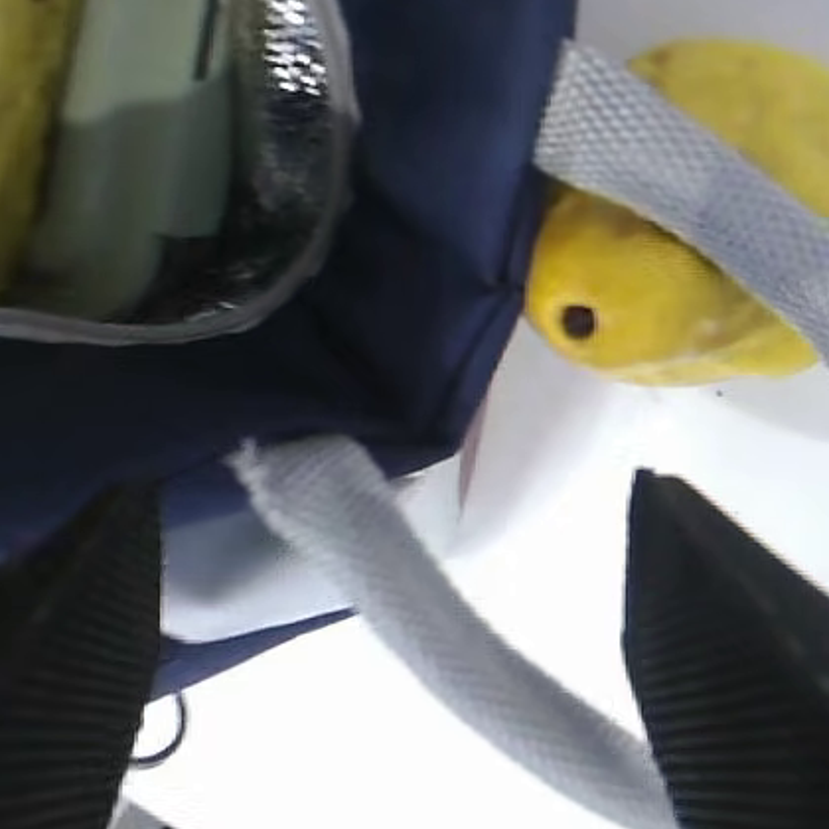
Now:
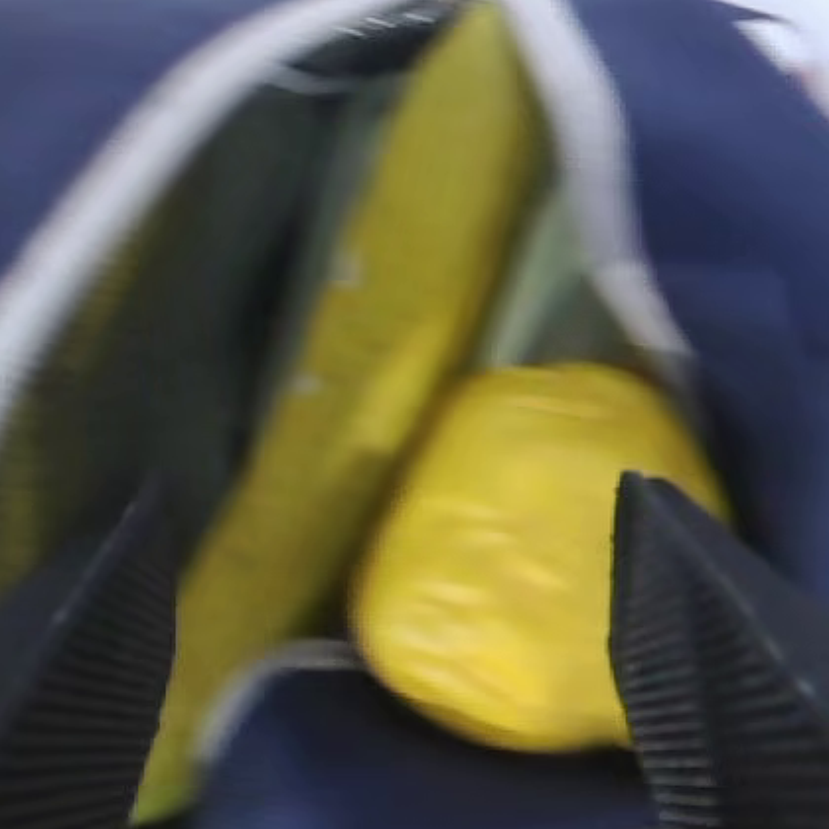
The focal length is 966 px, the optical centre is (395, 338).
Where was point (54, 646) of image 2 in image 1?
on the gripper
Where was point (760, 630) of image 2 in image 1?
on the gripper
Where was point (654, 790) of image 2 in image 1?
on the gripper
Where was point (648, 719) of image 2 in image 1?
on the gripper
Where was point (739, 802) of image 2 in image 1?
on the gripper
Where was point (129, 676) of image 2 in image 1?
on the gripper
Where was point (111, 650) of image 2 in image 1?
on the gripper
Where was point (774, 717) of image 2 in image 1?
on the gripper
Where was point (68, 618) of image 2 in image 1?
on the gripper
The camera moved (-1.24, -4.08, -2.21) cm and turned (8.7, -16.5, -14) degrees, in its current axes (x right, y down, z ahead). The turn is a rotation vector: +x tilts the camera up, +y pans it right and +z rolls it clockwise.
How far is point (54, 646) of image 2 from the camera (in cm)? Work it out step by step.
In image 1: it moves with the camera, so can't triangulate
Depth ≈ 8.2 cm
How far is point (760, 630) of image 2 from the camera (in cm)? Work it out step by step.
In image 1: it moves with the camera, so can't triangulate
Depth ≈ 8.3 cm
